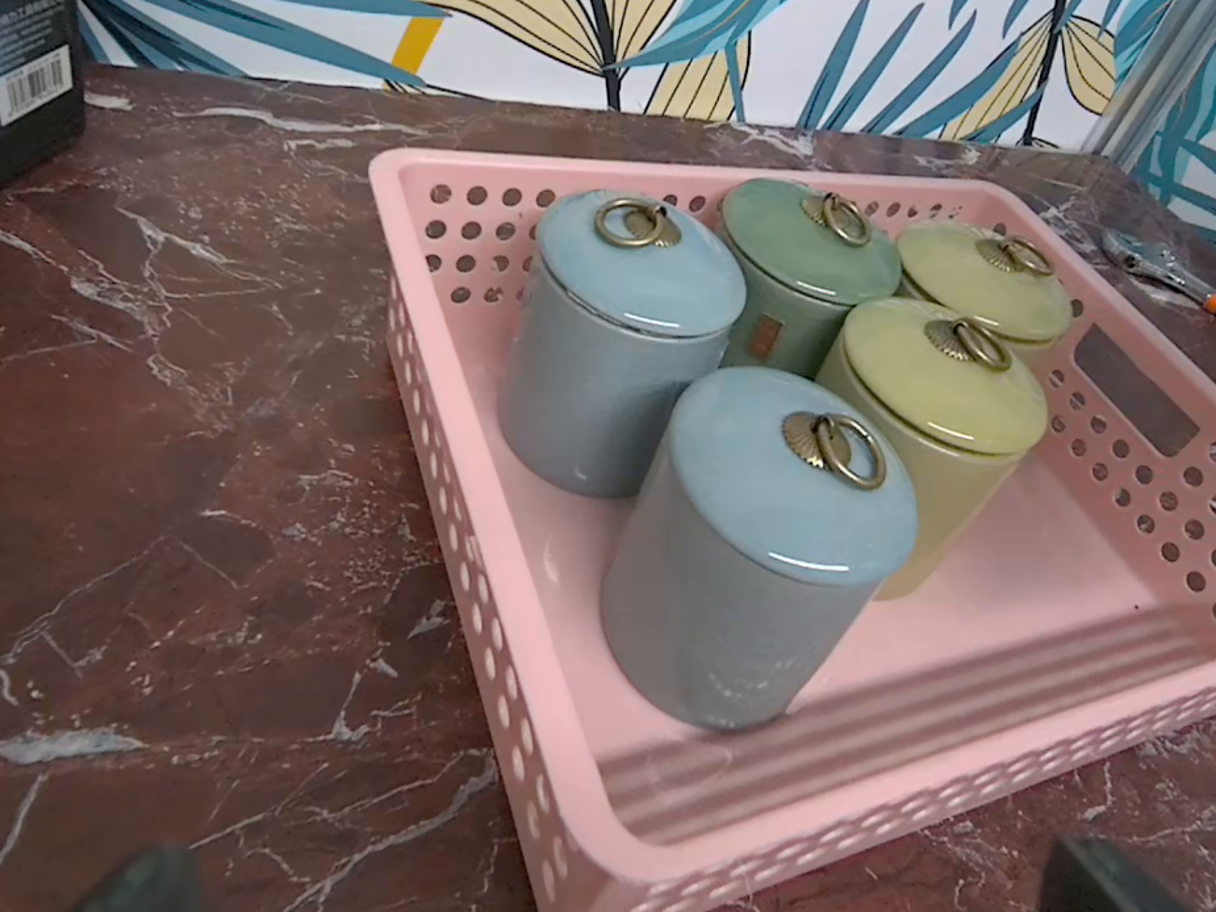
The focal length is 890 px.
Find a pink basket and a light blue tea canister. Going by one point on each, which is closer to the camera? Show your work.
Pink basket: at (1141, 586), depth ≈ 40.6 cm
Light blue tea canister: at (773, 521), depth ≈ 24.6 cm
Depths: 24.6 < 40.6
Closer: light blue tea canister
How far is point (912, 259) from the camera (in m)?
0.38
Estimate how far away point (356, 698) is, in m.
0.27
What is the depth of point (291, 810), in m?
0.24
